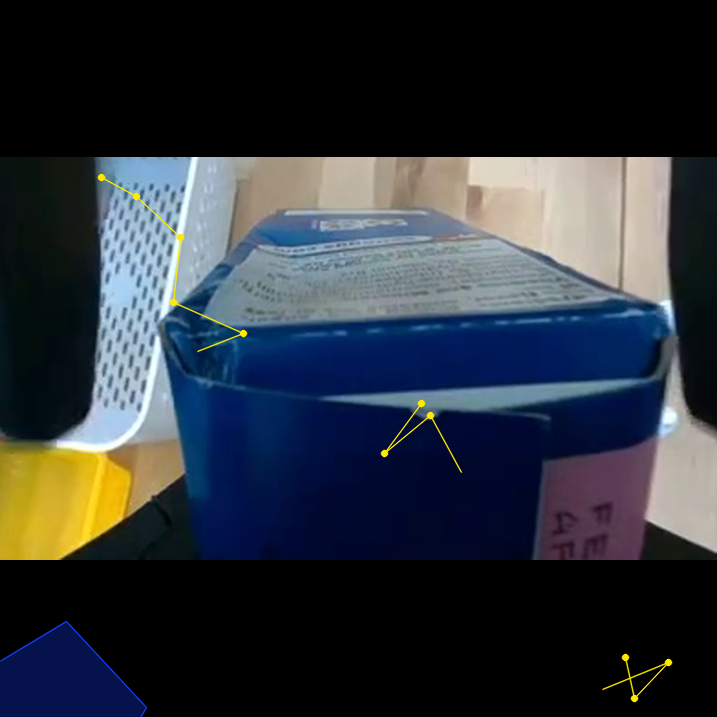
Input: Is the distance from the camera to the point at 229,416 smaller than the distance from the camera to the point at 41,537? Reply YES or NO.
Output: YES
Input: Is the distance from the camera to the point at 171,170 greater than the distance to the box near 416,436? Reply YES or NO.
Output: YES
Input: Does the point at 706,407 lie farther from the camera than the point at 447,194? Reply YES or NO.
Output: NO
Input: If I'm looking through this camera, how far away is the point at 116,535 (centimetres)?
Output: 6.5 centimetres
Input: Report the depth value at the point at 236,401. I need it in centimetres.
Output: 4.6 centimetres
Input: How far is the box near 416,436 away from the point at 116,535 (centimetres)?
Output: 4.0 centimetres
